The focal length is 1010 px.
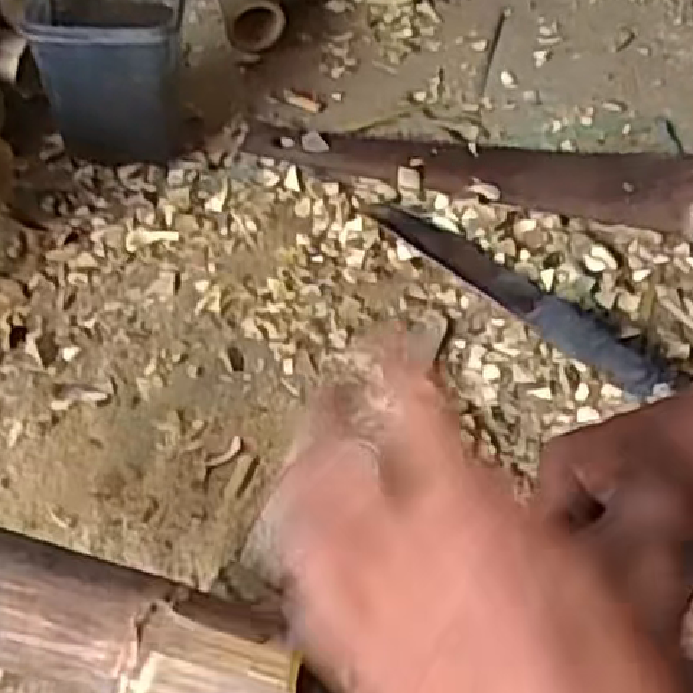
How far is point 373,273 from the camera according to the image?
0.73 meters

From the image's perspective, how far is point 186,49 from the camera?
2.933ft

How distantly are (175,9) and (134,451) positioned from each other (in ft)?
1.20

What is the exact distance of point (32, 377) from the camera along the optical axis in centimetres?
67.2

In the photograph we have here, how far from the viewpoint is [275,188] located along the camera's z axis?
77.9 cm

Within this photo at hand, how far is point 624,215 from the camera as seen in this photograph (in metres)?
0.78

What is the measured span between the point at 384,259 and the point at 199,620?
343mm

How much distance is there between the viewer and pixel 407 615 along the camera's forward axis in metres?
0.32

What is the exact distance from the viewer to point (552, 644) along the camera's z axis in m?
0.28

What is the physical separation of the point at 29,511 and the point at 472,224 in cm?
37.4

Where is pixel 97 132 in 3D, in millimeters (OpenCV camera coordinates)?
(-190, -166, 781)

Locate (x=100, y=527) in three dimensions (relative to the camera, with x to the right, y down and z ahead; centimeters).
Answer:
(-14.4, 10.6, 61.1)

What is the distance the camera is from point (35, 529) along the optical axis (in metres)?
0.61

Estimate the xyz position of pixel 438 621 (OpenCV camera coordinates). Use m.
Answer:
(0.028, 0.082, 0.306)

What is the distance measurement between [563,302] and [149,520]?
0.32 m

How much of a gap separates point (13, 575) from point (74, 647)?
42 mm

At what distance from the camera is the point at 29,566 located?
0.47 m

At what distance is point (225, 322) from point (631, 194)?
13.38 inches
